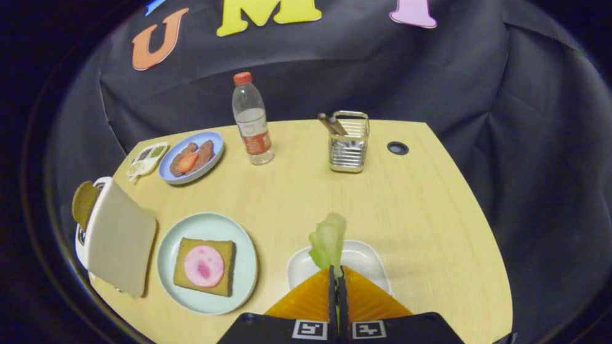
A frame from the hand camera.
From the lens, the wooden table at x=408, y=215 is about 315 millimeters away.
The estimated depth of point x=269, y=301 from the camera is 222 millimeters.
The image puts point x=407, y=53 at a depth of 483 millimeters.
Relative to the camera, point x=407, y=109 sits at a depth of 648 millimeters.
